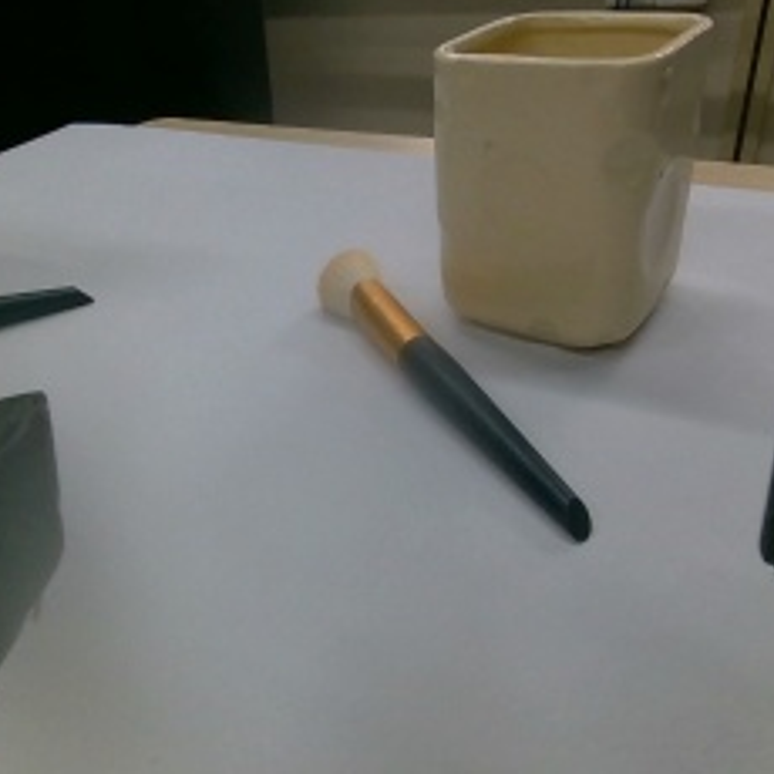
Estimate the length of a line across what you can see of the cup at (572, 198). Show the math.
Actual size ≈ 13.3 cm
Edges: (572, 15), (572, 344)
Apparent size = 344 - 15 = 329 px
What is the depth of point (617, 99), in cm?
22.4
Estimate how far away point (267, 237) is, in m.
0.413
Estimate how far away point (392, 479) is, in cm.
23.7
